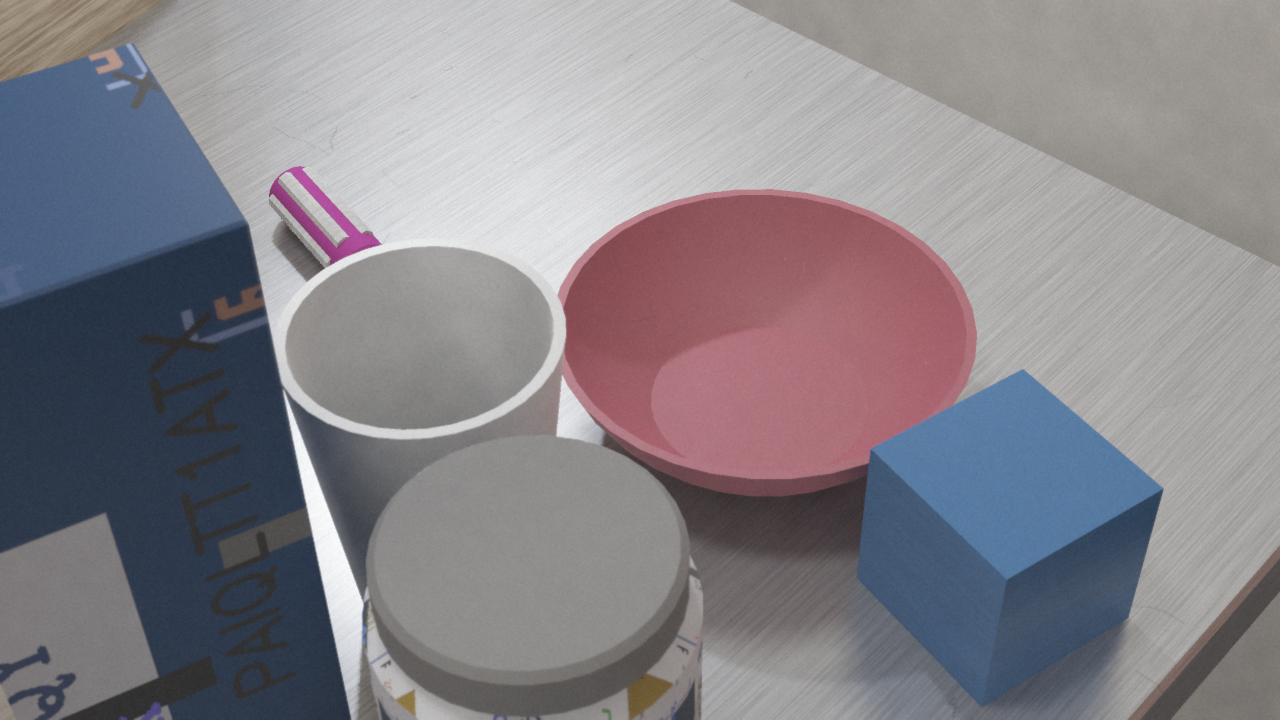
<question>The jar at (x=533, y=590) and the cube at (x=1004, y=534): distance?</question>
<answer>Approximately 0.139 meters</answer>
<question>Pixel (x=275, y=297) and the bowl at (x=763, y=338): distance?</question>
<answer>Approximately 0.163 meters</answer>
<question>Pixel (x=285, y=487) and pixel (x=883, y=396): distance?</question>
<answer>Approximately 0.229 meters</answer>
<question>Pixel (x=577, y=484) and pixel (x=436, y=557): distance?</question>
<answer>Approximately 0.036 meters</answer>
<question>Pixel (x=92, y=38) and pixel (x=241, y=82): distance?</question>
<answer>Approximately 0.066 meters</answer>
